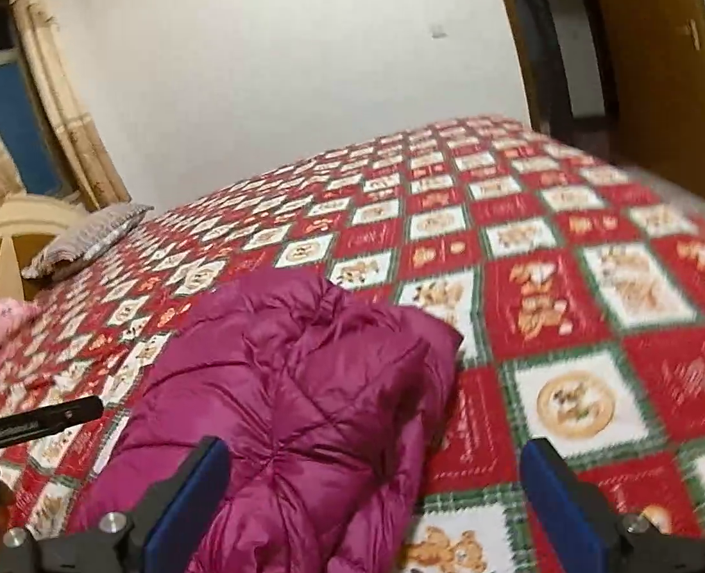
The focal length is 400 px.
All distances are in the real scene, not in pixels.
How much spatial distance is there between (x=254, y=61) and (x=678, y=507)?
2.363 meters

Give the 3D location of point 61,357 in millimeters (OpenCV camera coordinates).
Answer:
(-543, 112, 584)

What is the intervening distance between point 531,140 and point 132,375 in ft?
2.953

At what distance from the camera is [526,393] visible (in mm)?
234

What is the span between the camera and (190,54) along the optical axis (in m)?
1.845

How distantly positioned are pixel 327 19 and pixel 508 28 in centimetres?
100.7

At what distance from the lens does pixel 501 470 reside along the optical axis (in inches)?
7.61

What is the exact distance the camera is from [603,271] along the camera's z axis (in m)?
0.318

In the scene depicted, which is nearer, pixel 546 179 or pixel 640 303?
pixel 640 303

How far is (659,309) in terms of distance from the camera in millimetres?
252

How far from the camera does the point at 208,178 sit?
220.6cm

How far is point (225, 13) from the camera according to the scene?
175.2 cm

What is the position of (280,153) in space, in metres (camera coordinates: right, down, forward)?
(-0.416, -0.767, 2.168)

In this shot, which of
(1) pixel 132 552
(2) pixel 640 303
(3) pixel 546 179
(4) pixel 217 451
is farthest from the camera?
(3) pixel 546 179

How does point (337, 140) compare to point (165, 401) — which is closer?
point (165, 401)

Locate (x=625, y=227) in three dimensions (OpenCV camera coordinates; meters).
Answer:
(0.310, -0.078, 0.375)

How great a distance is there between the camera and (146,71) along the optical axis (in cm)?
184.5

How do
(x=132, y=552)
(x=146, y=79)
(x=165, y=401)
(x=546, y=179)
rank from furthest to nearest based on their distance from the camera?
(x=146, y=79)
(x=546, y=179)
(x=165, y=401)
(x=132, y=552)

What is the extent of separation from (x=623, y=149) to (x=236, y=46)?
2.597 m

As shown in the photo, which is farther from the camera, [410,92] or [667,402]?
[410,92]

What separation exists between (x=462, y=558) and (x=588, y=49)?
4483 millimetres

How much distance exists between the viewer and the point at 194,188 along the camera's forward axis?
7.316 ft

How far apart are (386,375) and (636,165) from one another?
286.1 cm
